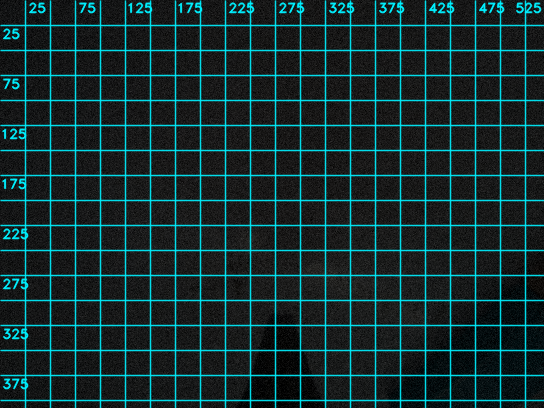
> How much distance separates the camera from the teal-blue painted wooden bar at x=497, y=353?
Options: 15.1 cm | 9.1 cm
9.1 cm
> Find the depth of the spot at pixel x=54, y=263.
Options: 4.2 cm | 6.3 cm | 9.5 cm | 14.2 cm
14.2 cm
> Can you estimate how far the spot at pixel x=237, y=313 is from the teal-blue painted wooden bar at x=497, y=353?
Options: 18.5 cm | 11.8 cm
11.8 cm
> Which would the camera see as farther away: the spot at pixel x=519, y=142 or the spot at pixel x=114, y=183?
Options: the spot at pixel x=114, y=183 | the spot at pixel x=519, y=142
the spot at pixel x=114, y=183
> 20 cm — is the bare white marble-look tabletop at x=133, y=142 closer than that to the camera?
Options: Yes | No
Yes
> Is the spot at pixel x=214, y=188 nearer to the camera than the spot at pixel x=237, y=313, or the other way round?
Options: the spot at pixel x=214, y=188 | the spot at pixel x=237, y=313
the spot at pixel x=214, y=188
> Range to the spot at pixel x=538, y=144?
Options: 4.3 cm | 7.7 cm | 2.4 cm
7.7 cm
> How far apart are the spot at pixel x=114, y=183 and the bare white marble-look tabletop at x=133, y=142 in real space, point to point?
2.4 cm
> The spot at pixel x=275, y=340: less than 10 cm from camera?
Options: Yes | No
Yes
